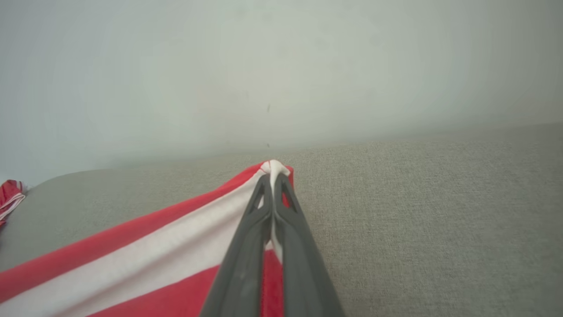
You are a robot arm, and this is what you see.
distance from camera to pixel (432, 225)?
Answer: 0.179 metres.
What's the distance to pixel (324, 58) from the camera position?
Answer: 0.328 metres.
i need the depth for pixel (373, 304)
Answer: 0.150 metres.
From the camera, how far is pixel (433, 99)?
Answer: 0.343 metres.
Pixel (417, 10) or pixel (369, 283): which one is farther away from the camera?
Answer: Pixel (417, 10).
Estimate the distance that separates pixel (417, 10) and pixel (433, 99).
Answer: 0.137 metres.
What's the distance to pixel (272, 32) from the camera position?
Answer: 0.314 metres.
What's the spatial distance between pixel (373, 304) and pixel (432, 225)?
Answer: 0.084 metres.
